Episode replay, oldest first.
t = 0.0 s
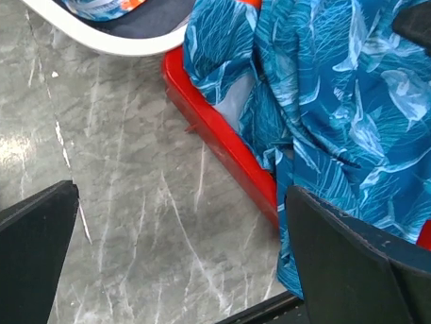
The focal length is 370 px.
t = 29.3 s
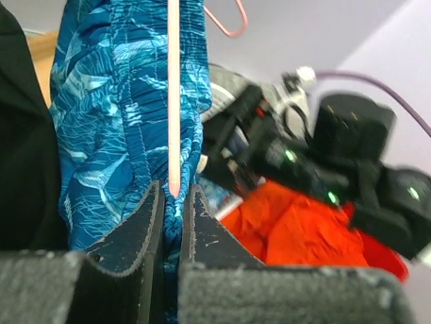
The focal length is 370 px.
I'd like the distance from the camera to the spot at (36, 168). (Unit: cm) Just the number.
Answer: 24.0
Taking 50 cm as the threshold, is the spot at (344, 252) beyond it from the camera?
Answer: Yes
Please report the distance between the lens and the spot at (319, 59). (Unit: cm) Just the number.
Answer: 100.8
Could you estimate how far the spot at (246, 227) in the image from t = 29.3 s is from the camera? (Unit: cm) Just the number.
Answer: 63.7
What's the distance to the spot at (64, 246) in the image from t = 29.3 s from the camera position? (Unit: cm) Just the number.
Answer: 29.0
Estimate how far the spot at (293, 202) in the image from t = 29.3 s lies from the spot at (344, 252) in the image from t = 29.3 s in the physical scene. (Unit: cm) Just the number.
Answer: 17.0
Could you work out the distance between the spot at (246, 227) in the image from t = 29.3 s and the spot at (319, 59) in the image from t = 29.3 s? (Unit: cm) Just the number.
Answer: 58.4
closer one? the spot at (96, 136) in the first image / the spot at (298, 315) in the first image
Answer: spot at (96, 136) in the first image
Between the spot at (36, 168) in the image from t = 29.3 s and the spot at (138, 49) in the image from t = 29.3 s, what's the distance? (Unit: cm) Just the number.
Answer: 12.4
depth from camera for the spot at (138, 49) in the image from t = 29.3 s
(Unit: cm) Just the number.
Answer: 16.8
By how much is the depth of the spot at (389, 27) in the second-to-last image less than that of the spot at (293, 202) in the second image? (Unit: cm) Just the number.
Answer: 37.4
